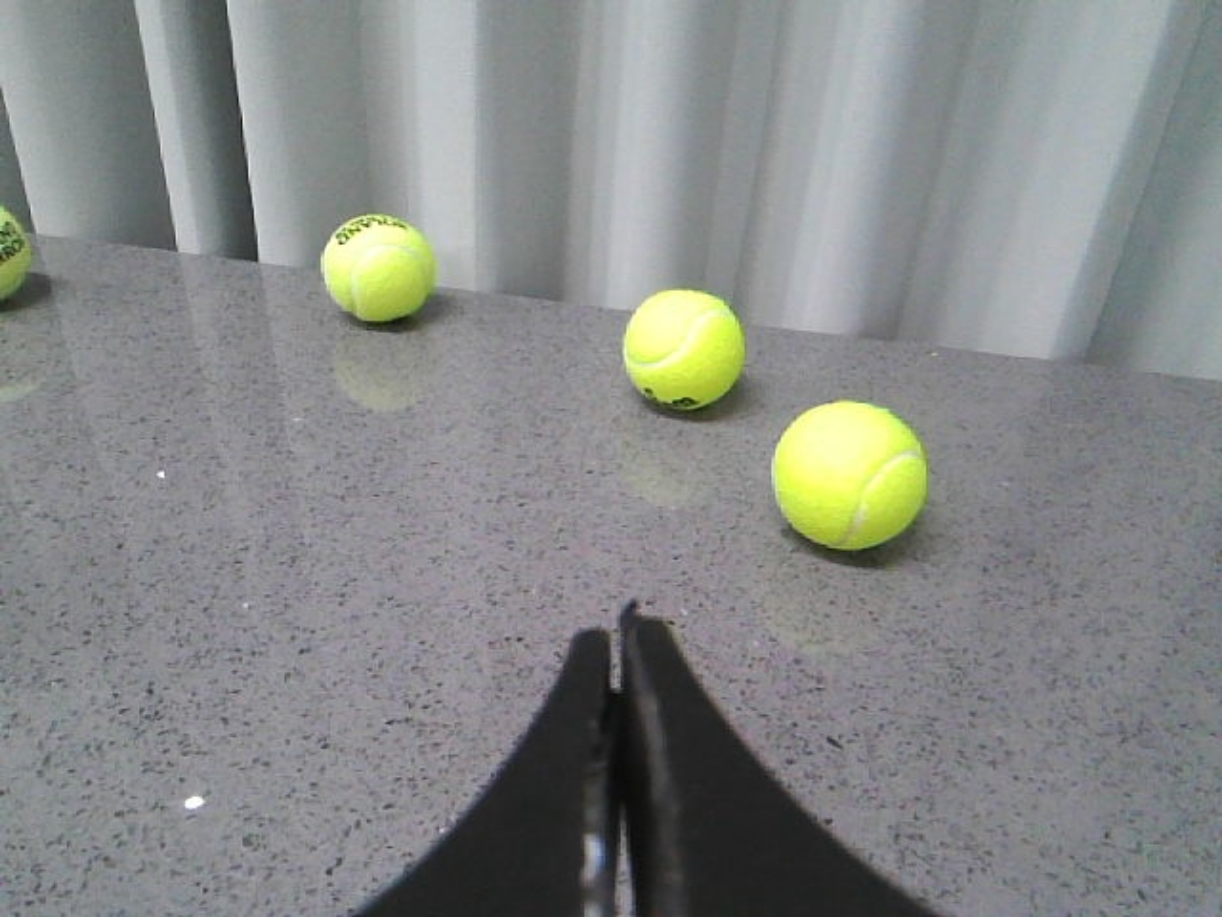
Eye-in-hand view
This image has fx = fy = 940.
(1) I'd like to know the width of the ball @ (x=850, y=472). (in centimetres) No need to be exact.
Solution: 7cm
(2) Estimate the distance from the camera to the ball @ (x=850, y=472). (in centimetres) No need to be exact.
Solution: Its depth is about 40cm.
